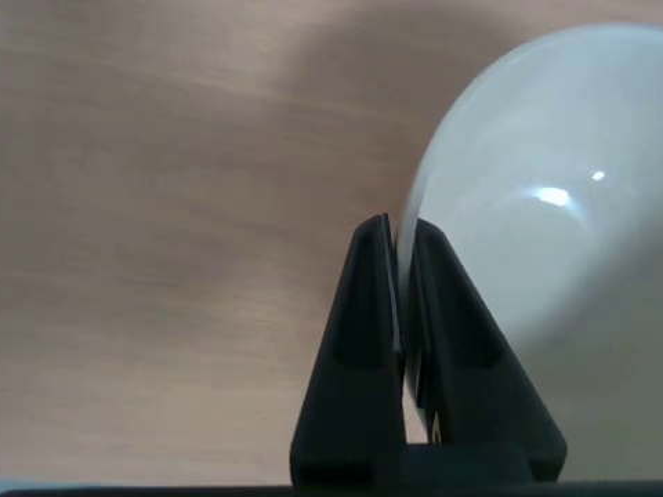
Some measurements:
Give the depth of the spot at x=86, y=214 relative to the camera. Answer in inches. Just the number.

7.2

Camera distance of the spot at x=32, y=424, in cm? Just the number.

17.4

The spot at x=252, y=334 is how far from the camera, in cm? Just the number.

18.2

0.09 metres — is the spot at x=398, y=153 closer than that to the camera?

no

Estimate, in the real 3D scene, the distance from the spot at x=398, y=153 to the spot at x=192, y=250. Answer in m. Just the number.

0.093

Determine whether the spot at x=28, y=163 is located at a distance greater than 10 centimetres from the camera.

yes

